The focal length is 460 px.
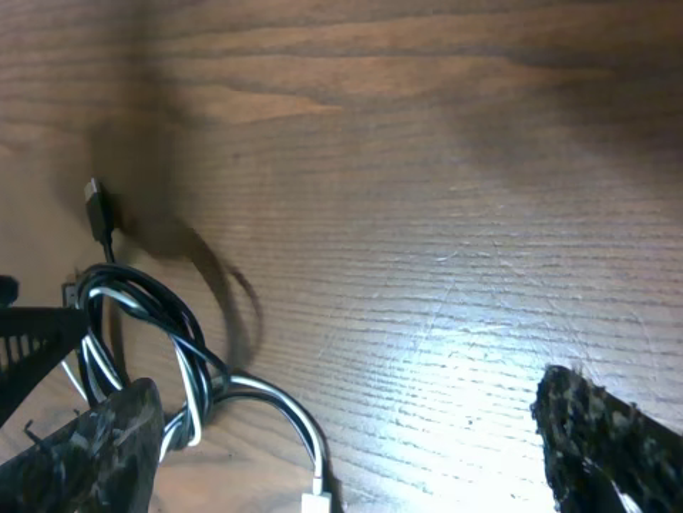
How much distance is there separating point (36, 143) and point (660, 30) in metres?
0.357

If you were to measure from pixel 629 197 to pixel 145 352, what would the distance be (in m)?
0.267

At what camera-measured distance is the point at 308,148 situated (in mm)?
212

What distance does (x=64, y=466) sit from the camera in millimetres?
67

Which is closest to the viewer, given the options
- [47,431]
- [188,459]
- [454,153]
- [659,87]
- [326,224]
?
[659,87]

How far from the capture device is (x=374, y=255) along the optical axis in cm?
20.2

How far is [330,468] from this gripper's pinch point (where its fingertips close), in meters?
0.150

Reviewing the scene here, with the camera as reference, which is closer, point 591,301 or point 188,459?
point 591,301

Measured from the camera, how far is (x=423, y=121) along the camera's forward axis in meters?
0.185

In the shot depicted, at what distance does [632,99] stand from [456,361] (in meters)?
0.113

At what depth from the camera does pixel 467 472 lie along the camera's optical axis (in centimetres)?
19.3

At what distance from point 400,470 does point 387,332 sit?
64mm

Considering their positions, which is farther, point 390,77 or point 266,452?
point 266,452

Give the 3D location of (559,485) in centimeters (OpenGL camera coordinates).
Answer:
(4.3, -4.5, -9.1)

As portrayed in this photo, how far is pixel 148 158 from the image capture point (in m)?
0.264

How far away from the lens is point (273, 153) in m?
0.221

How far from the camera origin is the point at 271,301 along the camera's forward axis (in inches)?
9.17

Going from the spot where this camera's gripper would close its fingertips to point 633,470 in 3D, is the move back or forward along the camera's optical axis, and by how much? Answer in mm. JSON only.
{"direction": "back", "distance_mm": 26}

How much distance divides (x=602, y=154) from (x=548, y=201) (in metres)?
0.023

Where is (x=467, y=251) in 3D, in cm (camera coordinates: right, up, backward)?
(5.0, 0.2, -18.3)

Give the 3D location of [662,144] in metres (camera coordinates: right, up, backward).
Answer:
(0.103, 0.036, -0.148)

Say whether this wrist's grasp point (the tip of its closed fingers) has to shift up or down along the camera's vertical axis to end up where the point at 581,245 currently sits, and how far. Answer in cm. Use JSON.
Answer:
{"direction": "up", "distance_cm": 3.8}

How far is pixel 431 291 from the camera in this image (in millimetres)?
191

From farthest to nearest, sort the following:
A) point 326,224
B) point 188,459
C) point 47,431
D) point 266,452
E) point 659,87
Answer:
point 47,431
point 188,459
point 266,452
point 326,224
point 659,87

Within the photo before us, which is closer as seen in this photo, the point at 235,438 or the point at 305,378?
the point at 305,378

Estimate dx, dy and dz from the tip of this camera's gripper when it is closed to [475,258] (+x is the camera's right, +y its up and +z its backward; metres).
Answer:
(0.054, 0.034, -0.086)

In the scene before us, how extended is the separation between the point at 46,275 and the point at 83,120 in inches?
4.69
